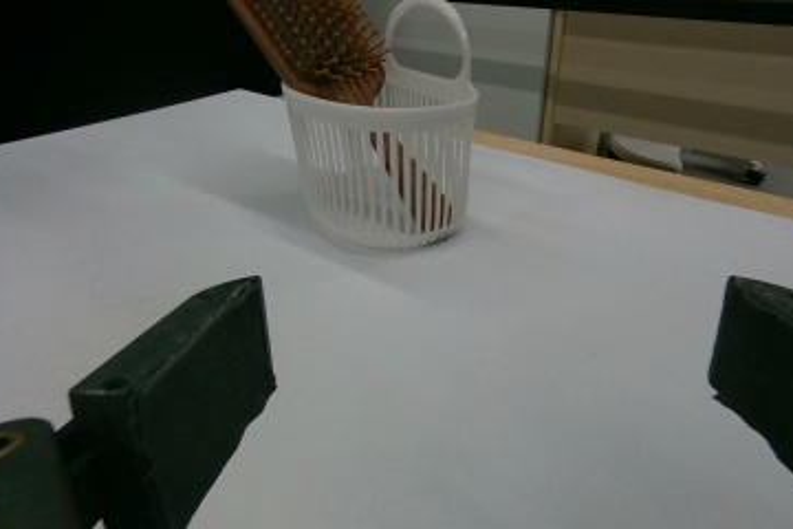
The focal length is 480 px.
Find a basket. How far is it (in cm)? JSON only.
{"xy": [384, 153], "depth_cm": 27.6}
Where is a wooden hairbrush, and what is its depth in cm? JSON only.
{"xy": [316, 36], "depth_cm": 30.3}
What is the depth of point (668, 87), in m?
1.295
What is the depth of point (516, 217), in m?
0.358
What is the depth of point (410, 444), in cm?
19.4
